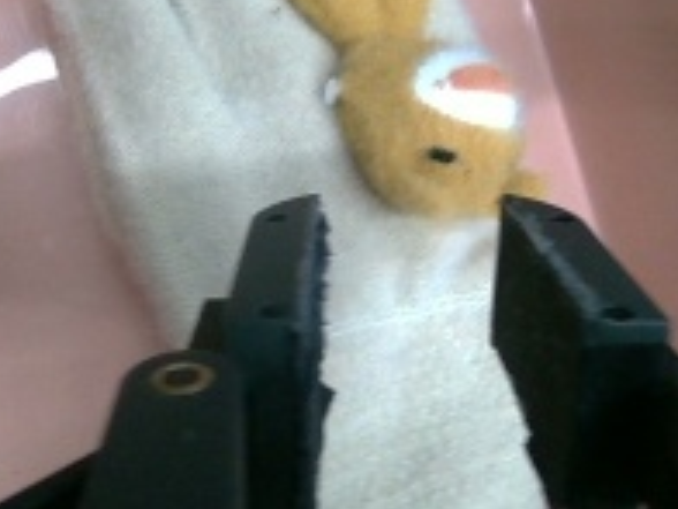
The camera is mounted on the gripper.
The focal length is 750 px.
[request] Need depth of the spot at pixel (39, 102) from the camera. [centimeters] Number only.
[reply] 17.6
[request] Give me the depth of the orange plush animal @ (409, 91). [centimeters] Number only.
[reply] 13.8
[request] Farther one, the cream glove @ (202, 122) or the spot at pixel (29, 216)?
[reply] spot at pixel (29, 216)
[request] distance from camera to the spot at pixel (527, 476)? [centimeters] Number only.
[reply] 13.9
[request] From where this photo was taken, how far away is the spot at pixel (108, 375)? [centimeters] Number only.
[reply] 17.4
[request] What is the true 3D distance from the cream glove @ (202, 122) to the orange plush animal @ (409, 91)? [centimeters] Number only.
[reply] 4.0
